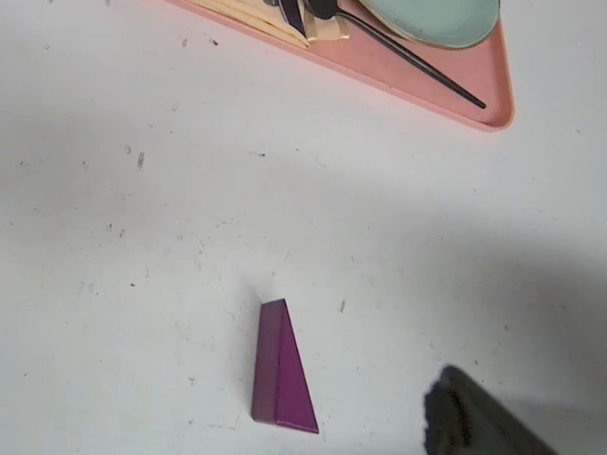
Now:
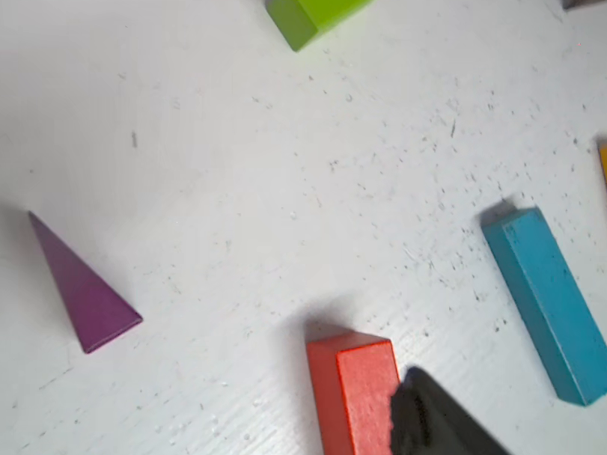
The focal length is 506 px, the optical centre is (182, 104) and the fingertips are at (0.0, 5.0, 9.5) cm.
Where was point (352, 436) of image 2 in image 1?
out of view
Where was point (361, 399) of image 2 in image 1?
out of view
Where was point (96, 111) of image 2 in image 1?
[328, 268]
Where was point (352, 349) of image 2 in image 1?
out of view
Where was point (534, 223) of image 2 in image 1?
out of view
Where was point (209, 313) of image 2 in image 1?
out of view
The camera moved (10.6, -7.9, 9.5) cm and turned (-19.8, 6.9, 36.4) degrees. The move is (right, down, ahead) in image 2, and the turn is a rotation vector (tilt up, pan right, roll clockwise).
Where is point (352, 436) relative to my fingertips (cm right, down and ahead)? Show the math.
In image 1: out of view, so can't triangulate
Depth by eye ≈ 21.3 cm
Right of the camera ≈ 7.2 cm
Down from the camera ≈ 13.1 cm
From the fingertips = (right, down, depth) - fingertips = (7.2, 13.1, 21.3) - (0.0, 5.0, 9.5) = (7.2, 8.1, 11.8) cm
Between the fingers? no
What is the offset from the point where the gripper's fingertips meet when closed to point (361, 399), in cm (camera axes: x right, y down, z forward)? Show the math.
In image 1: out of view, so can't triangulate
Depth by eye ≈ 21.8 cm
Right of the camera ≈ 7.7 cm
Down from the camera ≈ 11.9 cm
From the fingertips = (right, down, depth) - fingertips = (7.7, 11.9, 21.8) - (0.0, 5.0, 9.5) = (7.7, 6.9, 12.3) cm
Between the fingers? no
